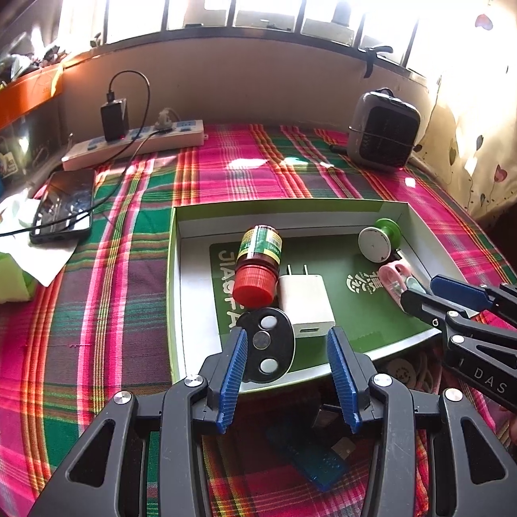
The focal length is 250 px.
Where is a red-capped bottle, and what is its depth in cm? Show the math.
Location: (258, 259)
Edge pixels: (235, 264), (278, 269)
Span in the image = √((278 - 235)² + (269 - 264)²) = 43 px
Physical span ≈ 2.9 cm
Distance from the camera = focal length · physical span / span in the image = 250 · 2.9 / 43 = 16.9 cm
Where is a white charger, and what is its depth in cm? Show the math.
Location: (306, 306)
Edge pixels: (295, 274), (313, 336)
Span in the image = √((313 - 295)² + (336 - 274)²) = 65 px
Physical span ≈ 4.4 cm
Distance from the camera = focal length · physical span / span in the image = 250 · 4.4 / 65 = 16.9 cm
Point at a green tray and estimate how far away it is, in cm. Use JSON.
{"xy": [286, 208], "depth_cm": 21.1}
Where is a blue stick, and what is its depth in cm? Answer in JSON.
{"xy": [310, 457], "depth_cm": 10.3}
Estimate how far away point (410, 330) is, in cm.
18.1
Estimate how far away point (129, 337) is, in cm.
14.0
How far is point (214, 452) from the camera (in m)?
0.107
